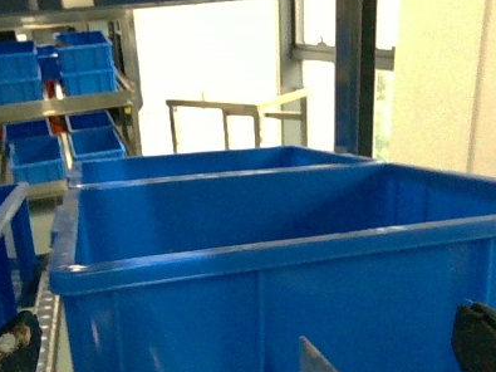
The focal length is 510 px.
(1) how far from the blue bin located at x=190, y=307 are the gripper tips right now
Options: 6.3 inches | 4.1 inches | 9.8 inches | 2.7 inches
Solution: 9.8 inches
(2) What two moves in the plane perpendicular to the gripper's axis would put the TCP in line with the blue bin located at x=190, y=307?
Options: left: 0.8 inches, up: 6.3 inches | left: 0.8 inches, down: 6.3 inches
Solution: left: 0.8 inches, down: 6.3 inches
